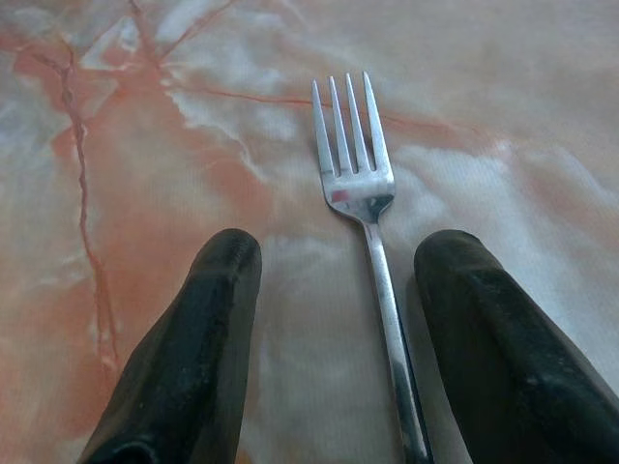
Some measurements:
How much more distant than the spot at column 446, row 114 is the spot at column 9, row 71? Reply in plain English. 5.0 cm behind.
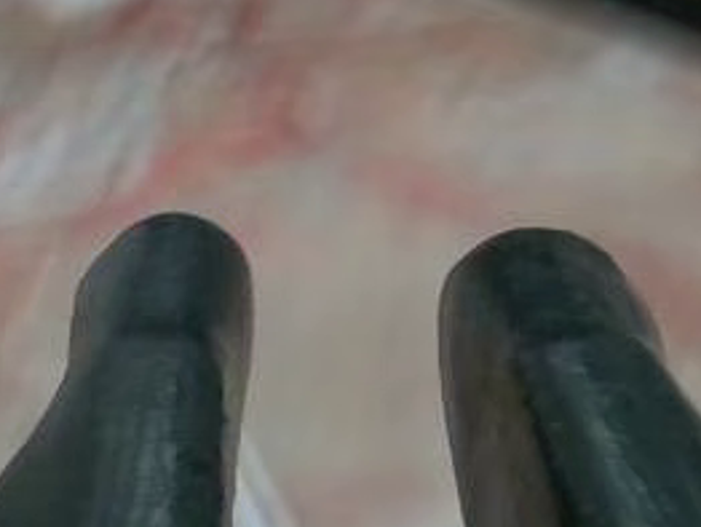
How much more distant than the spot at column 632, row 183 is the spot at column 274, row 54? Reply in plain English. 13.7 cm behind.
